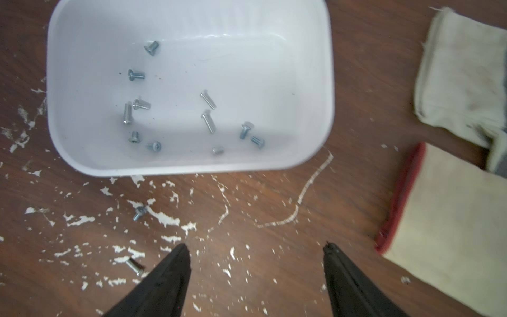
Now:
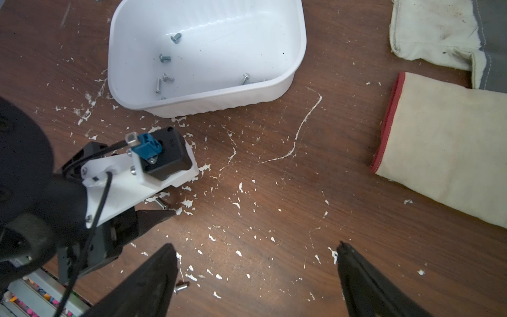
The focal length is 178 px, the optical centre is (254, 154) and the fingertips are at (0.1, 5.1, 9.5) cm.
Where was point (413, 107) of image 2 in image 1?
[429, 188]
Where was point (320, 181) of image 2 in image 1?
[320, 252]
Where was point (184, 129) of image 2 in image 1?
[164, 176]
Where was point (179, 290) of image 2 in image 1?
out of view
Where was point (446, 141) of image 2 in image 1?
[454, 229]
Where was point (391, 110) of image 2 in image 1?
[405, 188]
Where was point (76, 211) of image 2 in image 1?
out of view
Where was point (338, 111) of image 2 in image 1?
[349, 175]
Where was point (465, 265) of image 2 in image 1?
out of view
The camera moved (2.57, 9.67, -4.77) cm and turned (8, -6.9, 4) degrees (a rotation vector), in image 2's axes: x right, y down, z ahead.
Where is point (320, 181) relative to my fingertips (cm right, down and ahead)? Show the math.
In image 1: (320, 252)
Lens distortion: small
With the camera's turn undone = (320, 252) rotated by (-8, 6.9, -4) degrees = (362, 288)
Disparity in y = 288 - 181 = 107 px
Pixels from centre = 288 - 154 = 134 px
Depth = (focal length × move down - pixels from centre × move ahead) / disparity = (178 × 9.67 - 134 × (-4.77)) / 107 = (1721.26 - (-639.18)) / 107 = 2360.44 / 107 = 22.1 cm
Right of the camera ≈ 8.1 cm
Down from the camera ≈ 3.2 cm
From the fingertips = (right, down, depth) - fingertips = (8.1, 3.2, 22.1) - (0.1, 5.1, 9.5) = (8.0, -1.9, 12.6) cm
Between the fingers? no
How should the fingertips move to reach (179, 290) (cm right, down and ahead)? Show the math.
In image 1: out of view, so can't triangulate
Depth ≈ 23.1 cm
Right of the camera ≈ -9.8 cm
Down from the camera ≈ 16.5 cm
From the fingertips = (right, down, depth) - fingertips = (-9.8, 16.5, 23.1) - (0.1, 5.1, 9.5) = (-9.9, 11.4, 13.6) cm
Between the fingers? no
